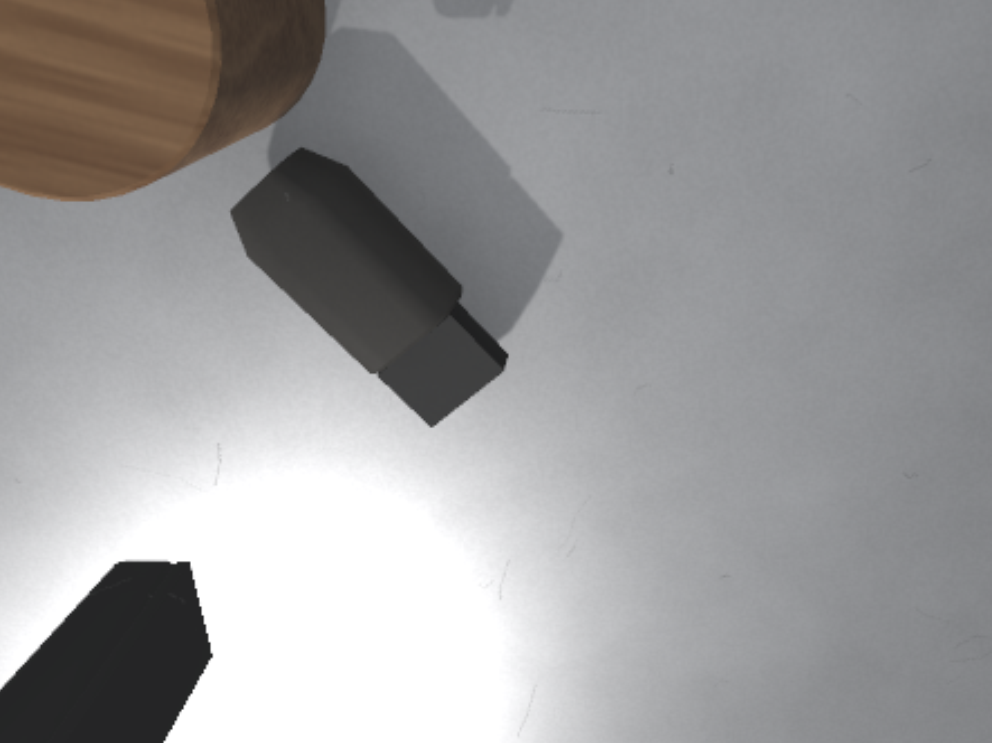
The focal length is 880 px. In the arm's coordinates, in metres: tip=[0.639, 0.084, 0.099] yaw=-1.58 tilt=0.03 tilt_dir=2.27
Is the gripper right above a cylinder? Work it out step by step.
Cylinder: pixel (95, 5)
Going straight down, the gripper lands at: (609, 419)
Offset right in the image ≈ -0.051 m
Offset up in the image ≈ 0.069 m
Image right, in the arm's axes = (cos(yaw), sin(yaw)) = (cos(-1.58), sin(-1.58)) = (-0.009, -1.000)
Image up, in the arm's axes = (-sin(yaw), cos(yaw)) = (1.000, -0.009)
Move = offset right × image right + offset up × image up = -0.051 × (-0.009, -1.000) + 0.069 × (1.000, -0.009) = (0.069, 0.050) m
New position = tip + move = (0.639, 0.084) + (0.069, 0.050) = (0.708, 0.134) m
Length of the move = √(0.069² + 0.050²) = 0.085 m
Lined up (within 0.02 m)? 0.085 ≥ 0.02, so no
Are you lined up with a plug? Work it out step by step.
Plug: pixel (368, 283)
Going straight down, the gripper lands at: (609, 419)
Offset right in the image ≈ -0.034 m
Offset up in the image ≈ 0.030 m
Image right, in the arm's axes = (cos(yaw), sin(yaw)) = (cos(-1.58), sin(-1.58)) = (-0.009, -1.000)
Image up, in the arm's axes = (-sin(yaw), cos(yaw)) = (1.000, -0.009)
Move = offset right × image right + offset up × image up = -0.034 × (-0.009, -1.000) + 0.030 × (1.000, -0.009) = (0.030, 0.034) m
New position = tip + move = (0.639, 0.084) + (0.030, 0.034) = (0.669, 0.118) m
Length of the move = √(0.030² + 0.034²) = 0.045 m
Lined up (within 0.02 m)? 0.045 ≥ 0.02, so no
